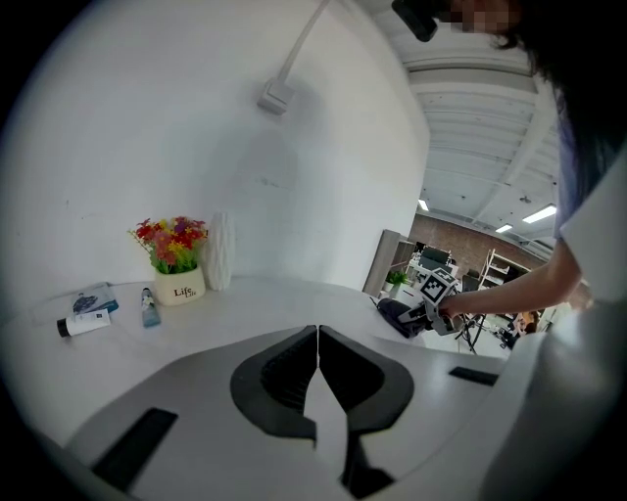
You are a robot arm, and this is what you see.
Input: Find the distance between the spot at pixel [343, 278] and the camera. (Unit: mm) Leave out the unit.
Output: 924
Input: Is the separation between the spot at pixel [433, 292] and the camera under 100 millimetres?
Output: no
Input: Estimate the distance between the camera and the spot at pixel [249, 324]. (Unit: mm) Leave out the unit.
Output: 292
